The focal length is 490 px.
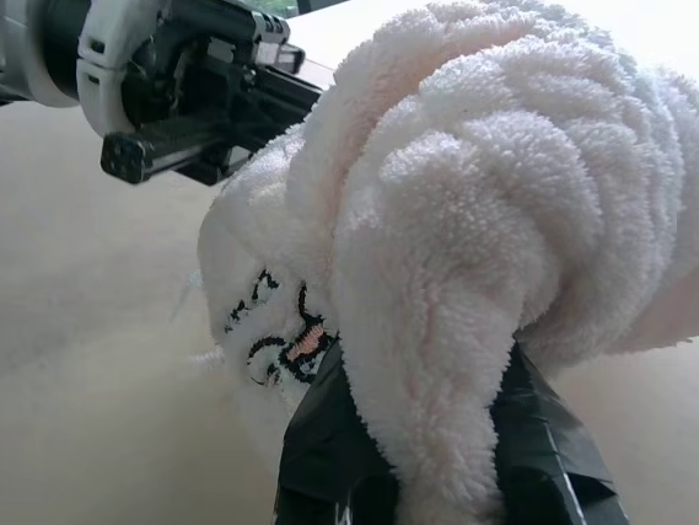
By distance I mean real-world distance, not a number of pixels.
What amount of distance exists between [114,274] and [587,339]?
0.850ft

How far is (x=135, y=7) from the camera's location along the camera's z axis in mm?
142

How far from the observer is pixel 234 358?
0.394 ft

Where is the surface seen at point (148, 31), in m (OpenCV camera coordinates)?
(-0.061, -0.070, 0.148)

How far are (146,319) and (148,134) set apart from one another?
0.134 metres

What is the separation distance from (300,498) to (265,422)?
0.200 feet

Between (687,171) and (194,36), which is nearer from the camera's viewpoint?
(687,171)

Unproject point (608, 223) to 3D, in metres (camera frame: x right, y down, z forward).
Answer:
(0.035, -0.005, 0.064)

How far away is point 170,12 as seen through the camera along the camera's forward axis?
146mm

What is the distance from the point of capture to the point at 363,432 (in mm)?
58

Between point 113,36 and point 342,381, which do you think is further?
point 113,36

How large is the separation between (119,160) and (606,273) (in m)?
0.119

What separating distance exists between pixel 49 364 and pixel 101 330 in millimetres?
26

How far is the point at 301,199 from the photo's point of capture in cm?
8.7

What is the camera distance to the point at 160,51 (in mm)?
146

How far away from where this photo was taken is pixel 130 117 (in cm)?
15.8

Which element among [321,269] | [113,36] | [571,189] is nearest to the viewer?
[571,189]

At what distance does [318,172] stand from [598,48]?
0.047m

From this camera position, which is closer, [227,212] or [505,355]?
[505,355]

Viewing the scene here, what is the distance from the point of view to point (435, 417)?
56mm

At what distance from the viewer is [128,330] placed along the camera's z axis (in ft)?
0.777

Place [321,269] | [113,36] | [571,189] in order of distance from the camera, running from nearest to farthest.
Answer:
[571,189]
[321,269]
[113,36]

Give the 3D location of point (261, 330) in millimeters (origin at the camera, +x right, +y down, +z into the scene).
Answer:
(-20, 15, 108)
